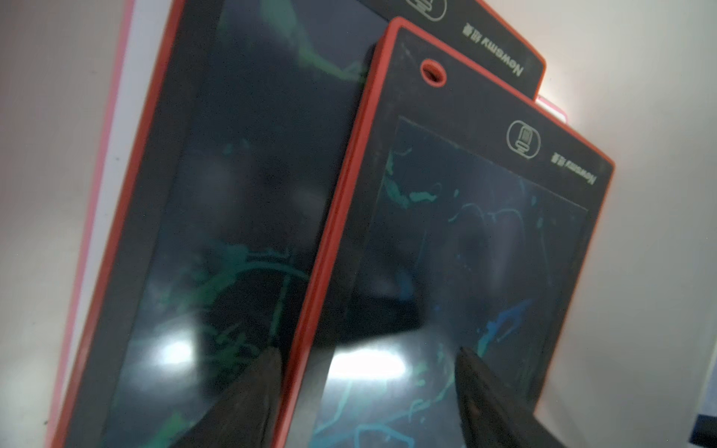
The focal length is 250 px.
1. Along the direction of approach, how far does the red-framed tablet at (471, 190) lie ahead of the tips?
4.0 centimetres from the fingertips.
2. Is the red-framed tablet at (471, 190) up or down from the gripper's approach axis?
Move up.
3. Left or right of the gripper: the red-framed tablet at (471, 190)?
Looks like right.
